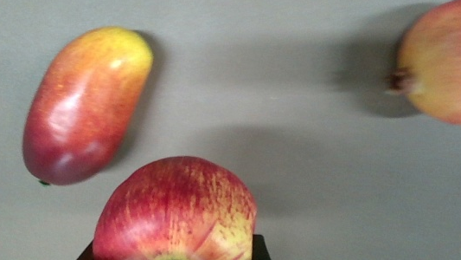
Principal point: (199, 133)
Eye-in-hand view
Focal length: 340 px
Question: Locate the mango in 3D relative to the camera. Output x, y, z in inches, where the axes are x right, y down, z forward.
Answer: (-2.8, -0.6, 8.2)

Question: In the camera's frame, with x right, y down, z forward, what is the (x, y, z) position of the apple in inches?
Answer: (-0.4, 1.8, 4.9)

